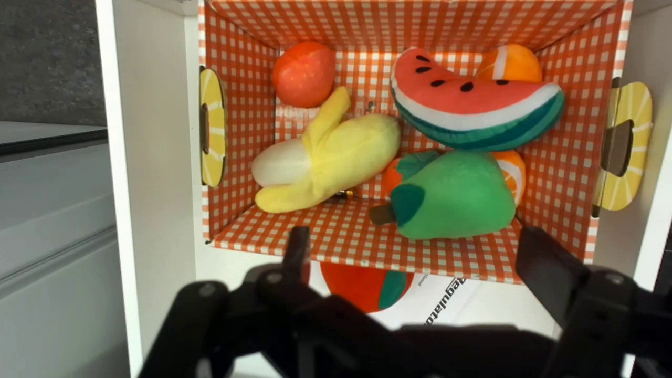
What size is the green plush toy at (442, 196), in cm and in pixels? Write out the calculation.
Actual span ≈ 9.3 cm
Edge pixels: (370, 210), (506, 185)
Span in pixels = √((506 − 370)² + (210 − 185)²) = 138 px
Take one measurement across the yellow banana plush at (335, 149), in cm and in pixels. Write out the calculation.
Actual span ≈ 12.0 cm
Edge pixels: (264, 210), (377, 114)
Span in pixels = √((377 − 264)² + (210 − 114)²) = 148 px
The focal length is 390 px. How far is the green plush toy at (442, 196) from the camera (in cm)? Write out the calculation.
Depth = focal length × actual span / span in pixels = 390 × 9.3 / 138 = 26.3 cm
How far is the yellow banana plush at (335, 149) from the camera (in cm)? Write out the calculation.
Depth = focal length × actual span / span in pixels = 390 × 12.0 / 148 = 31.6 cm
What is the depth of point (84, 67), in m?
1.191
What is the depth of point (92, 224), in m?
0.440
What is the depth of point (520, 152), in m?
0.316
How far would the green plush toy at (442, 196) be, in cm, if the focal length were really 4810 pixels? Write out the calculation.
Depth = focal length × actual span / span in pixels = 4810 × 9.3 / 138 = 324.2 cm
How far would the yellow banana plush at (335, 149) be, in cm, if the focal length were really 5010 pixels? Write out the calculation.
Depth = focal length × actual span / span in pixels = 5010 × 12.0 / 148 = 406.2 cm
